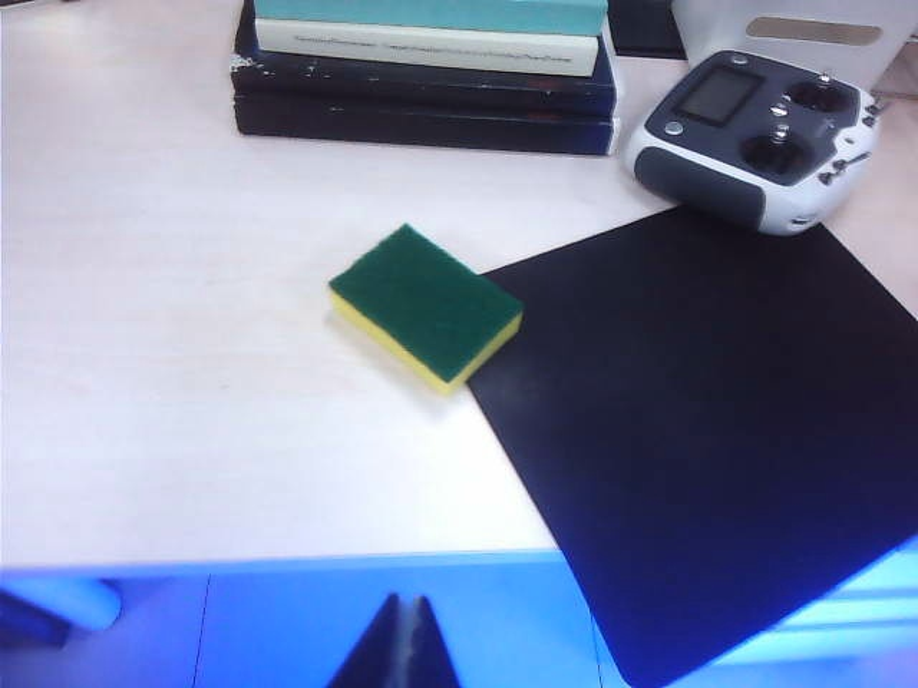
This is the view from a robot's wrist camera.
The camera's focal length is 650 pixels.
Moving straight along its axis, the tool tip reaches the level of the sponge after 0.288 m.
